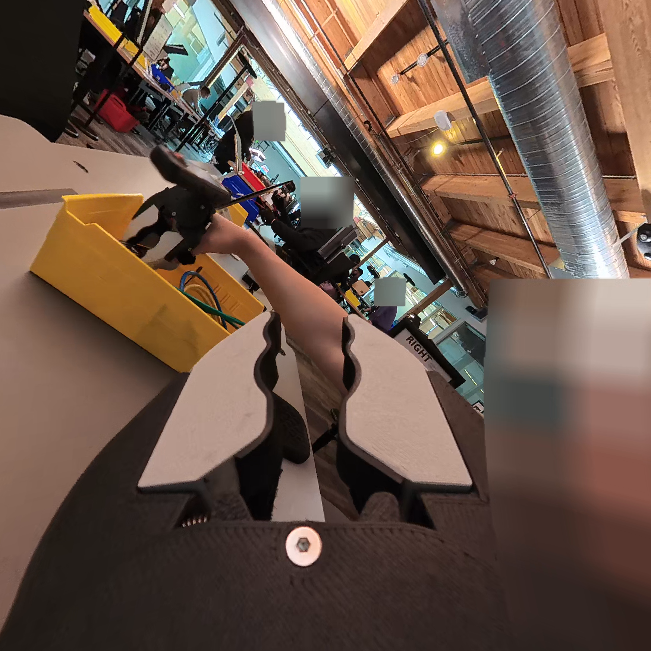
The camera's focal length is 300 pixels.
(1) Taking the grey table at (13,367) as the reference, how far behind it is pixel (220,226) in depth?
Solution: 23 centimeters.
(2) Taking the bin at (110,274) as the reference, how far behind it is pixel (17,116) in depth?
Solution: 38 centimeters.
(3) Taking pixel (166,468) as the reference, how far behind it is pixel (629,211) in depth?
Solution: 267 centimeters.
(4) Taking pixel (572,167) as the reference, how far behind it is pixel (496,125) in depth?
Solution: 140 centimeters.
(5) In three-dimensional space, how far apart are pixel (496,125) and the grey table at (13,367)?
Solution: 482 centimeters.
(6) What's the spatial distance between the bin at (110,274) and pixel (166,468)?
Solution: 36 centimeters.
